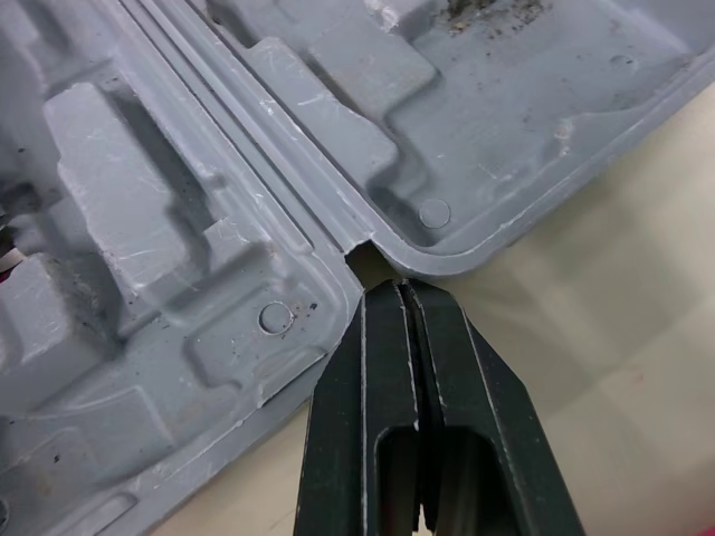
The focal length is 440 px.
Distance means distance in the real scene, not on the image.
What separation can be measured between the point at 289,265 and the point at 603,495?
8.9 cm

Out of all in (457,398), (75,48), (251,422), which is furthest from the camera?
(75,48)

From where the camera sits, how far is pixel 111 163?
0.370 feet

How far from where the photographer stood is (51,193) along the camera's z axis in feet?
0.400

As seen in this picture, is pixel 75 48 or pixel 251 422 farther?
pixel 75 48

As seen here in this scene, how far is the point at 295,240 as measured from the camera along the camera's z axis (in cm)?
10.1

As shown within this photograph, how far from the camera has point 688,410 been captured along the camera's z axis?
0.103 meters

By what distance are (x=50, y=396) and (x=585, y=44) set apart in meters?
0.165

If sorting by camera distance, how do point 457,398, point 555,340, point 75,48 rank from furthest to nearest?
point 75,48
point 555,340
point 457,398

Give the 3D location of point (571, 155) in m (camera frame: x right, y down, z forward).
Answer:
(0.046, -0.025, 0.094)

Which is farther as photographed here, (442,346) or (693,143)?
(693,143)

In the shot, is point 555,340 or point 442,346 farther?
point 555,340

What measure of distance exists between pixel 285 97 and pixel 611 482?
0.394ft

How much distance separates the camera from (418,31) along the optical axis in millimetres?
124

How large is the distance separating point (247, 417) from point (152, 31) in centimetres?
11.0

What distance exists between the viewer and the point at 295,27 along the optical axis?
0.409ft

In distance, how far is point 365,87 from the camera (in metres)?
0.116

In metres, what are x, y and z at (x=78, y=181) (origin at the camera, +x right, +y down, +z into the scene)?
(-0.072, -0.023, 0.112)

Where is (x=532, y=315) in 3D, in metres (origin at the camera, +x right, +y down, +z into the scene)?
(0.044, 0.012, 0.111)

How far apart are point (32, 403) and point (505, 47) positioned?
0.151 meters

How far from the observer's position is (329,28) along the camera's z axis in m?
0.124

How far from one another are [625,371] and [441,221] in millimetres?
59

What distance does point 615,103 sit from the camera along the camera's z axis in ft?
0.374
